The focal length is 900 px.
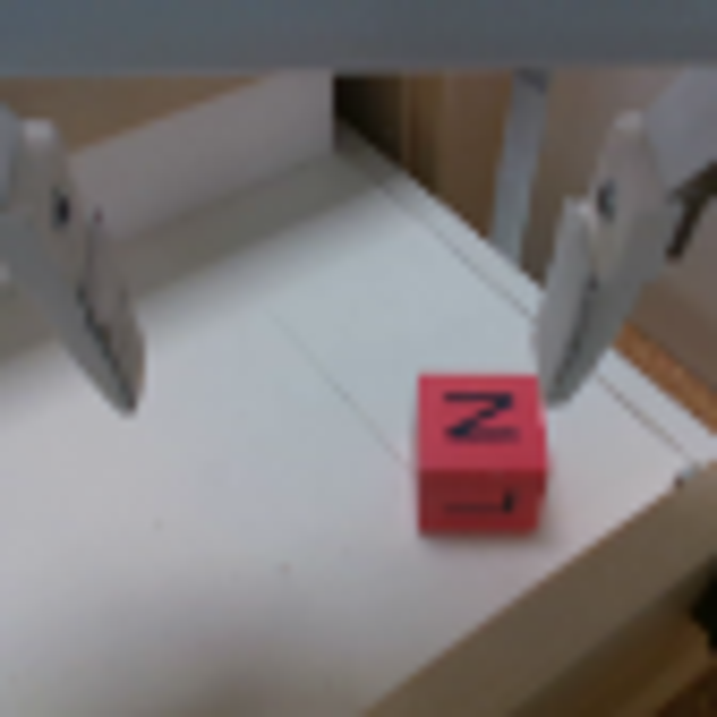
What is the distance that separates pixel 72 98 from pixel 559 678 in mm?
213

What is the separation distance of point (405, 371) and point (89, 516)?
0.107m

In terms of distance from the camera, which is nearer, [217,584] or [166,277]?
[217,584]

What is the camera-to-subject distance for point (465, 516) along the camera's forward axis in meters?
0.250

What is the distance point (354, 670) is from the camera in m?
0.233

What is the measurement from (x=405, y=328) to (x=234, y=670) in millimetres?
127

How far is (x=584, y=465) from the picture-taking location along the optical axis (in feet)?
0.890

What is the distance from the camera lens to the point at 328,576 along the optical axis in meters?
0.250

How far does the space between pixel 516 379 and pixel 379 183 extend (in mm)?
133

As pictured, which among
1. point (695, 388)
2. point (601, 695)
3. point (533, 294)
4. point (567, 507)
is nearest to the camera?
point (601, 695)

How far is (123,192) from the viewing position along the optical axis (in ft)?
1.048

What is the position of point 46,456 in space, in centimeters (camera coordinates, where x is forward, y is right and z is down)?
(27.5, -9.7, 3.0)

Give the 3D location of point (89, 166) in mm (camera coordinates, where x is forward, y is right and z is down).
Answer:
(304, -93, -65)

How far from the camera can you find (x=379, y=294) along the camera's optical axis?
31.8 centimetres

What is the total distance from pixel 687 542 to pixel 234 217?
0.711 ft

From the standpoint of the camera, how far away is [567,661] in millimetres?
167

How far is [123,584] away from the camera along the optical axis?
24.9cm

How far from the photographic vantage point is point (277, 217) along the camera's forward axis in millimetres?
343

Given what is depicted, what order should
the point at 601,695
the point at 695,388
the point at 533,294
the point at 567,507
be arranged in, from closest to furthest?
the point at 601,695 < the point at 567,507 < the point at 533,294 < the point at 695,388

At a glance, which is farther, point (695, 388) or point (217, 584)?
point (695, 388)

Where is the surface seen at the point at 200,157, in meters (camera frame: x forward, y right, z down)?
(0.330, -0.061, -0.074)

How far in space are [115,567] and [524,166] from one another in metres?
0.290

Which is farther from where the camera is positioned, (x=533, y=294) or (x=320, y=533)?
(x=533, y=294)
